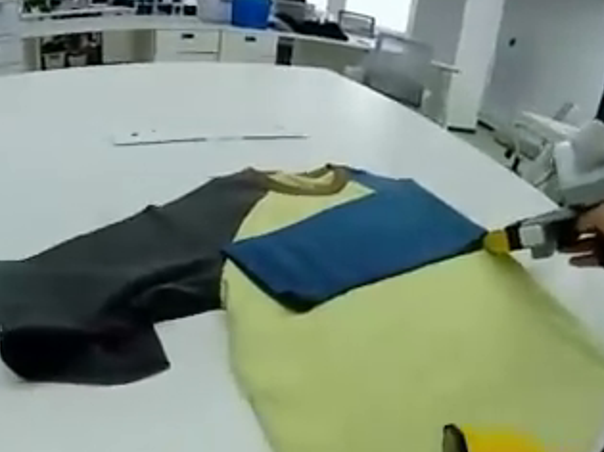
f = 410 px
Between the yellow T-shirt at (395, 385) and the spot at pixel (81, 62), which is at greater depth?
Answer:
the spot at pixel (81, 62)
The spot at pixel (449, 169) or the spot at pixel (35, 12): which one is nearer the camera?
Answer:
the spot at pixel (449, 169)
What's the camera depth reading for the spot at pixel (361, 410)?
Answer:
233 millimetres
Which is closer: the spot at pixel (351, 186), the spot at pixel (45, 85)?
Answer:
the spot at pixel (351, 186)
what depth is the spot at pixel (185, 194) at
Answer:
403 millimetres
